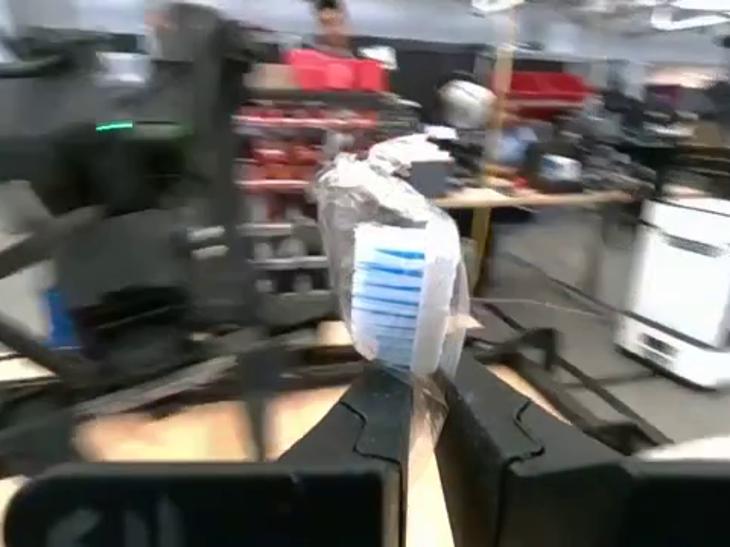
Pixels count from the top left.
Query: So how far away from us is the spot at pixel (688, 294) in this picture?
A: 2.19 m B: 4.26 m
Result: A
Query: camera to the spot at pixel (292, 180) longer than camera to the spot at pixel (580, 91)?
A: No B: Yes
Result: A
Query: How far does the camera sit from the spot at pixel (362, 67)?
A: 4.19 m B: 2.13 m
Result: B
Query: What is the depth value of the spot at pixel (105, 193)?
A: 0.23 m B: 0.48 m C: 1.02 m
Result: A
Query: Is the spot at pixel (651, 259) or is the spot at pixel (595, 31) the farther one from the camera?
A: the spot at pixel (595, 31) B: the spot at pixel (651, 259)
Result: A
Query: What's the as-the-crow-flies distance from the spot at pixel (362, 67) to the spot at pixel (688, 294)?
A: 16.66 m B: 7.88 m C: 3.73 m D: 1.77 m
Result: D
